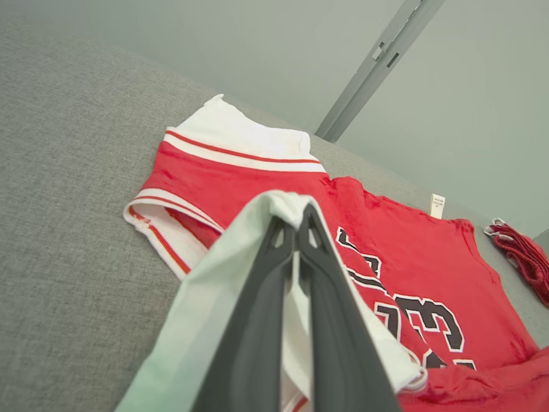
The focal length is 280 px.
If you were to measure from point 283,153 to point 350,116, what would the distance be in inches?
19.81

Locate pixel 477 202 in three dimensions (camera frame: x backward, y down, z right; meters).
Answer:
(-0.944, -0.013, 0.710)

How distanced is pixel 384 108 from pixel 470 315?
56.9cm

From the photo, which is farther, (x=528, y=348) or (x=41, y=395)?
(x=528, y=348)

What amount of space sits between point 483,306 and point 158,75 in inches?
17.12

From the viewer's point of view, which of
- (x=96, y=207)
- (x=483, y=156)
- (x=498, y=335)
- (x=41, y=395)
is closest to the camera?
(x=41, y=395)

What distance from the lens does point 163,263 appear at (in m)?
0.162

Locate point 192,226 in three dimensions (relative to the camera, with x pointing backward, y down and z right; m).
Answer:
(-0.181, 0.013, -0.052)

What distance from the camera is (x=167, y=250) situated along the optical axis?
0.166 meters

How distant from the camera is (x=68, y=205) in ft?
0.517

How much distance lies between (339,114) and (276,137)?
459mm

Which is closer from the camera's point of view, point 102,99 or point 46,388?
point 46,388

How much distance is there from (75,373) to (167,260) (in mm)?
64

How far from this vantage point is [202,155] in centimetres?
22.2

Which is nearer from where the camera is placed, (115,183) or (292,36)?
(115,183)

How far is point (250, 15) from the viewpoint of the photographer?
0.540 metres

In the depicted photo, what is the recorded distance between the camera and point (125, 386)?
122 millimetres

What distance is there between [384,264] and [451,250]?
149 mm

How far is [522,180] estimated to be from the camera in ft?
2.887

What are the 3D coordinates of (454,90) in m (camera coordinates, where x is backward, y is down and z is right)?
(-0.668, -0.291, 0.453)

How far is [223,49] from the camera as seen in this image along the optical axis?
22.88 inches

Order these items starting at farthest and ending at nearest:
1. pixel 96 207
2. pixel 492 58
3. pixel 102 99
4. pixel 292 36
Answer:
pixel 492 58, pixel 292 36, pixel 102 99, pixel 96 207

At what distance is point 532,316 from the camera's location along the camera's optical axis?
34.8 cm
